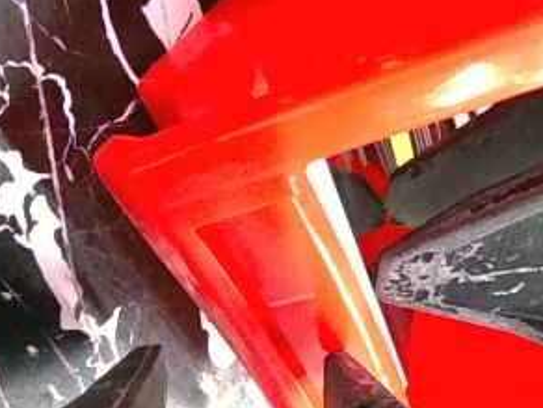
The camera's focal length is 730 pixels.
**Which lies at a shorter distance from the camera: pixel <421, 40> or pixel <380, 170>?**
pixel <421, 40>

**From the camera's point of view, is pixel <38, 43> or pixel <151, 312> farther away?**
pixel <151, 312>

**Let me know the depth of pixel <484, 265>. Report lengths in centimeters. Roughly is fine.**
14

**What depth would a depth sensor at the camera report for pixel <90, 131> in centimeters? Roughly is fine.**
14

